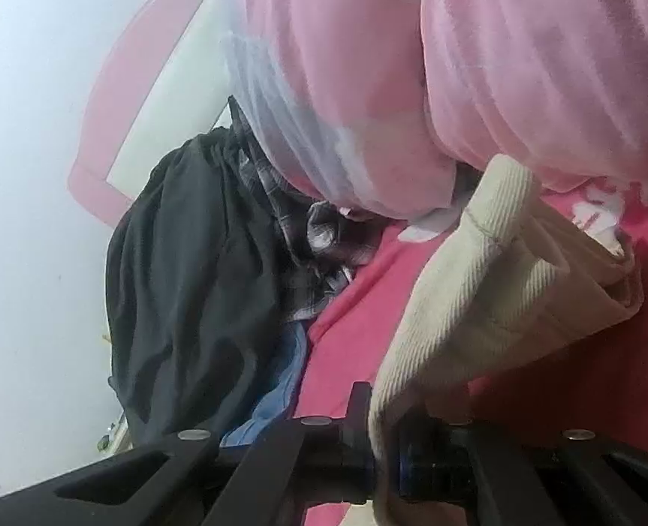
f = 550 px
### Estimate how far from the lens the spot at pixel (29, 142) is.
Roughly 141.4 cm.

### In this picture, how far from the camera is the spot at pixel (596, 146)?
Roughly 16.2 cm.

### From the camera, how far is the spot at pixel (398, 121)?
Roughly 30.2 cm.

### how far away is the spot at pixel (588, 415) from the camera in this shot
Roughly 19.1 cm.

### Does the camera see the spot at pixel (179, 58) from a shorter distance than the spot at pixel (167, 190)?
Nope.

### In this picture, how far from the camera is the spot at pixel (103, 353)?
Roughly 170.6 cm.

